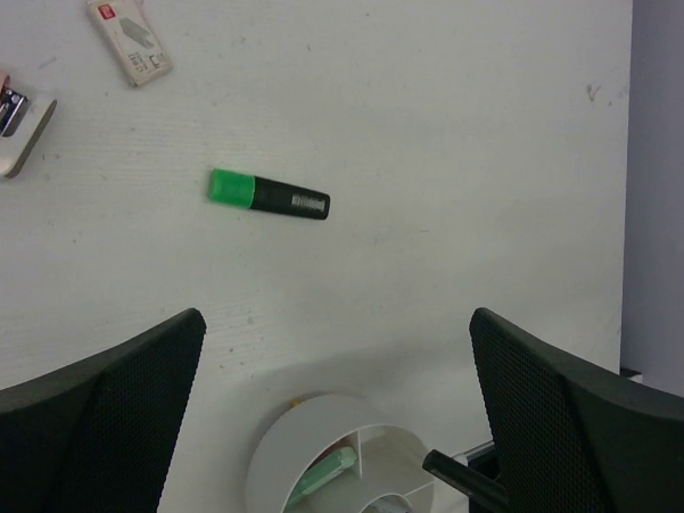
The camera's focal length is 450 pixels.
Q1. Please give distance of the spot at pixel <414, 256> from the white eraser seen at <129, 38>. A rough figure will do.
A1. 313 millimetres

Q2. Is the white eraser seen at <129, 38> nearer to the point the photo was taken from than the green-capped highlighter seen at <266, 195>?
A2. Yes

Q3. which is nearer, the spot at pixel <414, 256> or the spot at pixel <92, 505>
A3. The spot at pixel <92, 505>

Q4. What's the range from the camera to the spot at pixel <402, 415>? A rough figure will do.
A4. 477 millimetres

